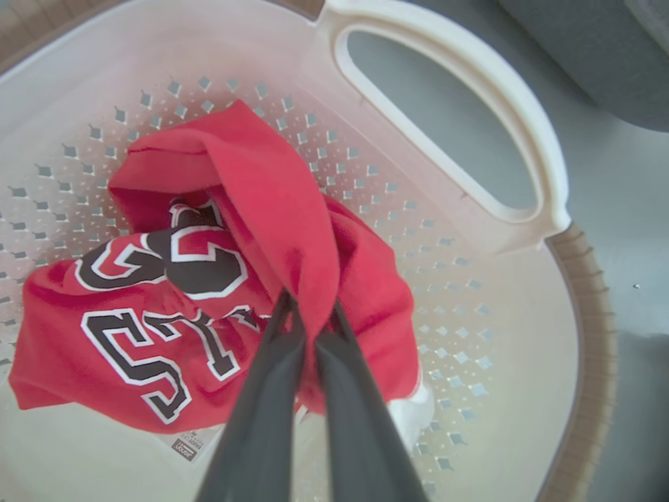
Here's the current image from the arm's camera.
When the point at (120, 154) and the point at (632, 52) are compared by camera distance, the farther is the point at (632, 52).
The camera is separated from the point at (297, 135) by 15.0 cm.
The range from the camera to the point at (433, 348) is 17.2 cm.
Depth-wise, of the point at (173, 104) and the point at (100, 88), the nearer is the point at (100, 88).
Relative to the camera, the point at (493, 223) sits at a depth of 12.7 cm.
